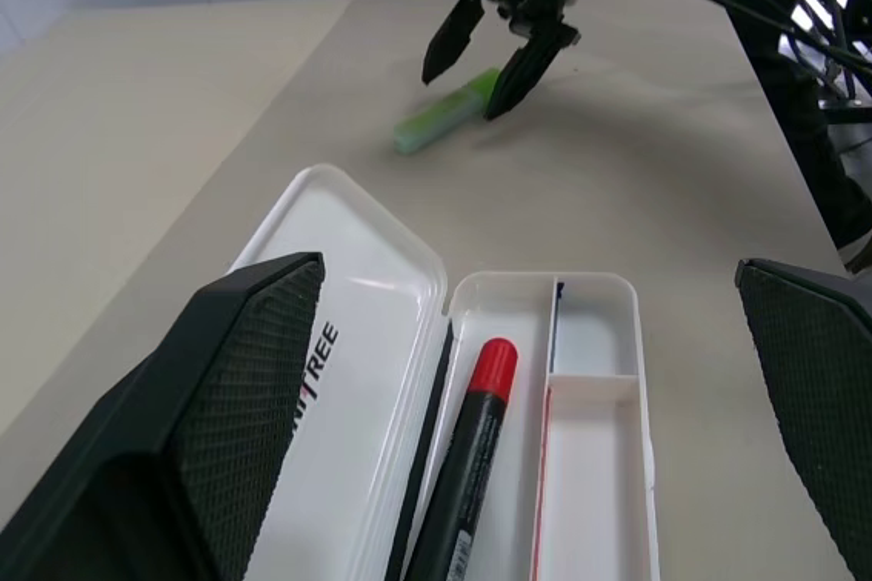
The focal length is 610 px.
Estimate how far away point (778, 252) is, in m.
0.32
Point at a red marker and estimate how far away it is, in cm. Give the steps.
Location: (465, 464)
Opposite edges: (441, 468), (488, 480)
Apparent size = sqrt((488 - 441)^2 + (480 - 468)^2) = 49 px
Real size ≈ 1.8 cm
Distance = focal length * real size / apparent size = 610 * 1.8 / 49 = 22.4 cm
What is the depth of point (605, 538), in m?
0.21
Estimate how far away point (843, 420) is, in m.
0.07
